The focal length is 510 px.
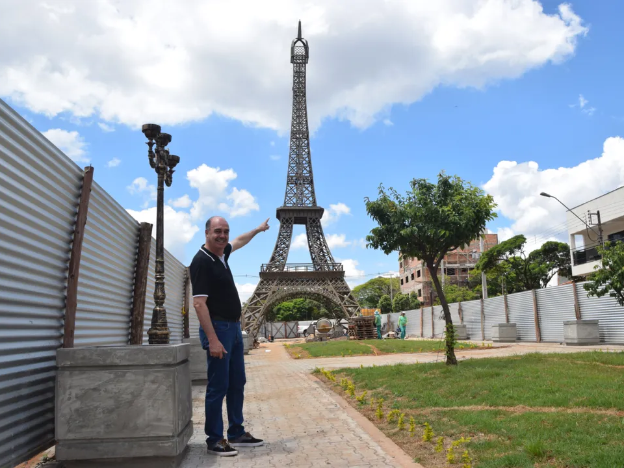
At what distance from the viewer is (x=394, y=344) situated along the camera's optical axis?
20.5 metres

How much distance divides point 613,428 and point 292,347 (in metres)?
22.2

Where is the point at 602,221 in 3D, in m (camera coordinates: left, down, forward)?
(-16.58, -0.68, 28.59)

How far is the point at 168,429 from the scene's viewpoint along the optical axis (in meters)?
3.62

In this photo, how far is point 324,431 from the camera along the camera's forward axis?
16.5 feet

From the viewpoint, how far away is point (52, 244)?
407cm

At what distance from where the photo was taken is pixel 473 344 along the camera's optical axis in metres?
19.1

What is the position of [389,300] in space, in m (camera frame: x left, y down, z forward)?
(-10.26, 8.86, 67.20)

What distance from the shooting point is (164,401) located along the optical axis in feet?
11.9

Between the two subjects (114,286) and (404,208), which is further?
(404,208)

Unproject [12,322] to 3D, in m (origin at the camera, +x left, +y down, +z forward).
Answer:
(2.01, 0.59, 3.44)

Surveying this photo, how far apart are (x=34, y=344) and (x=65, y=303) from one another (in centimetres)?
57

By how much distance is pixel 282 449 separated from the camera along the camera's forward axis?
14.1ft

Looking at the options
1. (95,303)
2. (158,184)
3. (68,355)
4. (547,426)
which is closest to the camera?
(68,355)

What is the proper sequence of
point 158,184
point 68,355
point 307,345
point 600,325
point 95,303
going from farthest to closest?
point 307,345
point 600,325
point 158,184
point 95,303
point 68,355

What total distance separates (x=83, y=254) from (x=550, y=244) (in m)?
52.1

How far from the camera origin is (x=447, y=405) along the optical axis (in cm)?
586

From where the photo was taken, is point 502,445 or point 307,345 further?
point 307,345

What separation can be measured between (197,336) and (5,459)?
11.3 meters

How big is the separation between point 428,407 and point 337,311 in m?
34.6

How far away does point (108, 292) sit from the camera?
582 centimetres

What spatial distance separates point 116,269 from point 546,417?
492cm

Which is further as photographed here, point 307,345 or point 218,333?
point 307,345
